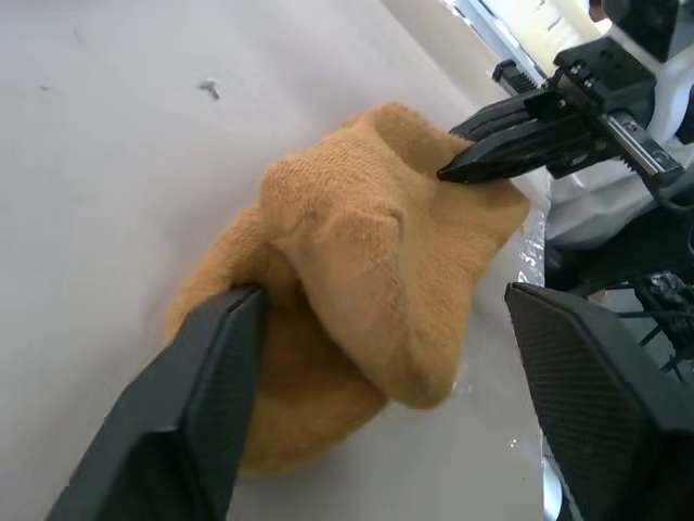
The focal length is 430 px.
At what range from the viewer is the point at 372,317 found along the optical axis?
89 mm

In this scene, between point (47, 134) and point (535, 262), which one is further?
point (535, 262)

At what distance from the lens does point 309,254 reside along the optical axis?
95mm

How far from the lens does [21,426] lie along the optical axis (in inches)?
2.75

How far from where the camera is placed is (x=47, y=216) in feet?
0.30

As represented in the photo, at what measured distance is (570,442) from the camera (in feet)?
0.24

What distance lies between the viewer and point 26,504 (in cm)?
6.5

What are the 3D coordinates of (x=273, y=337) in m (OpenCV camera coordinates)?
(-0.017, 0.018, 0.100)

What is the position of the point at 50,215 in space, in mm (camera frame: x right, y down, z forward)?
(-66, -10, 93)

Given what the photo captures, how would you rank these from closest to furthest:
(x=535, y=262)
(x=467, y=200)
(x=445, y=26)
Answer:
(x=467, y=200) → (x=535, y=262) → (x=445, y=26)

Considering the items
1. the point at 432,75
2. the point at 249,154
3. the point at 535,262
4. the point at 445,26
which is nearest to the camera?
the point at 249,154

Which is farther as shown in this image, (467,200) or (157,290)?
(467,200)

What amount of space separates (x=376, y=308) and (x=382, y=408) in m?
0.03

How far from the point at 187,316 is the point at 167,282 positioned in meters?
0.02

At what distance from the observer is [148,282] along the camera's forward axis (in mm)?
96

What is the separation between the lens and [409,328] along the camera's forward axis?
0.09 metres

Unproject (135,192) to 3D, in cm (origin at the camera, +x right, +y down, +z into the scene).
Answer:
(-5.5, -1.8, 10.9)

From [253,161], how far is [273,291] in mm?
62

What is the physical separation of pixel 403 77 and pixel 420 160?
131mm

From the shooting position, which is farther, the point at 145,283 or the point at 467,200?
the point at 467,200

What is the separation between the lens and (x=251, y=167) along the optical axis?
14.2 cm

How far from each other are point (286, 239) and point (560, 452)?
69 mm

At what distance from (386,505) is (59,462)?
0.228 ft
